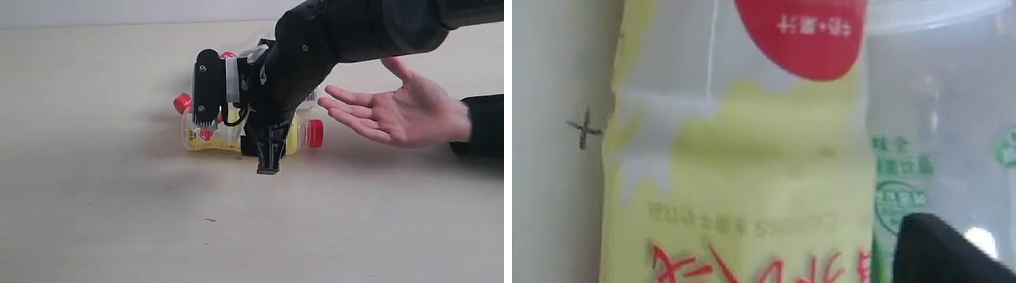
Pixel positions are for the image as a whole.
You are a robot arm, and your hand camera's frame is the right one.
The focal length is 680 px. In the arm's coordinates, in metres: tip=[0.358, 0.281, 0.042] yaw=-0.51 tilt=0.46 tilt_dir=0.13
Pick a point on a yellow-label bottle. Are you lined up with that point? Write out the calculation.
Yellow-label bottle: at (741, 184)
Going straight down, the gripper lands at: (701, 259)
Gap right in the picture ≈ 0.006 m
Gap up in the picture ≈ 0.014 m
Picture right, in the arm's axes = (cos(yaw), sin(yaw)) = (cos(-0.51), sin(-0.51)) = (0.873, -0.488)
Picture up, in the arm's axes = (-sin(yaw), cos(yaw)) = (0.488, 0.873)
Move = gap right × picture right + gap up × picture up = 0.006 × (0.873, -0.488) + 0.014 × (0.488, 0.873) = (0.012, 0.009) m
Goal = tip + move = (0.358, 0.281) + (0.012, 0.009) = (0.370, 0.290) m
Length of the move = √(0.012² + 0.009²) = 0.015 m
Lined up (within 0.02 m)? 0.015 < 0.02, so yes
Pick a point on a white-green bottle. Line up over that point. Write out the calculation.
White-green bottle: at (948, 184)
Going straight down, the gripper lands at: (701, 259)
Gap right in the picture ≈ 0.061 m
Gap up in the picture ≈ 0.008 m
Picture right, in the arm's axes = (cos(yaw), sin(yaw)) = (cos(-0.51), sin(-0.51)) = (0.873, -0.488)
Picture up, in the arm's axes = (-sin(yaw), cos(yaw)) = (0.488, 0.873)
Move = gap right × picture right + gap up × picture up = 0.061 × (0.873, -0.488) + 0.008 × (0.488, 0.873) = (0.057, -0.023) m
Goal = tip + move = (0.358, 0.281) + (0.057, -0.023) = (0.415, 0.258) m
Length of the move = √(0.057² + (-0.023)²) = 0.061 m
Lined up to begin with (within 0.02 m)? 0.061 ≥ 0.02, so no
